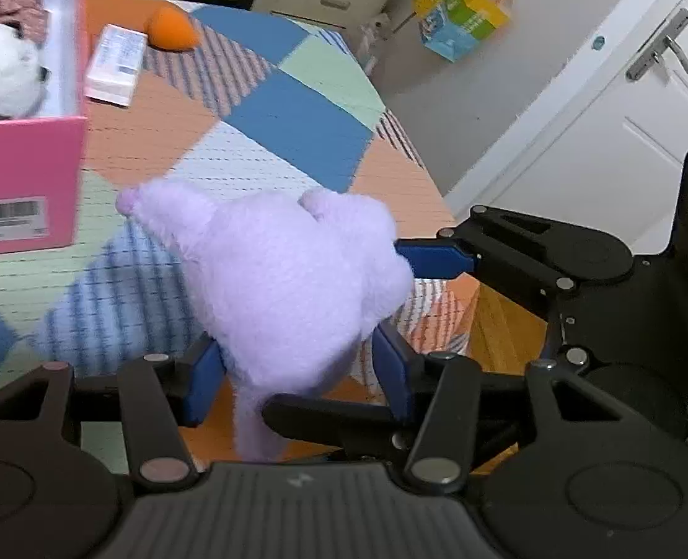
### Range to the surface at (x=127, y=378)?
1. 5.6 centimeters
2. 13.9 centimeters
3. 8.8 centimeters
3. 8.8 centimeters

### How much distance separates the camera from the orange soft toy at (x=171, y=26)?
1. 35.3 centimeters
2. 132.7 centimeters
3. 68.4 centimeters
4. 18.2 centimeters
1. 35.3 centimeters

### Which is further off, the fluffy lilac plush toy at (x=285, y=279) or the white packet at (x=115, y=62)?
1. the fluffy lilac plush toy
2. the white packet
2. the white packet

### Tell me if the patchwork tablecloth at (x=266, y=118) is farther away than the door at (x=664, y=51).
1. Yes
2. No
2. No

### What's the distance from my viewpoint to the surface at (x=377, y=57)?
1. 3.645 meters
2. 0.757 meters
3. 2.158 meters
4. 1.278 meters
4. 1.278 meters

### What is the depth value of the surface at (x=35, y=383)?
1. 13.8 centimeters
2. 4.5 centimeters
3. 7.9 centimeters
3. 7.9 centimeters

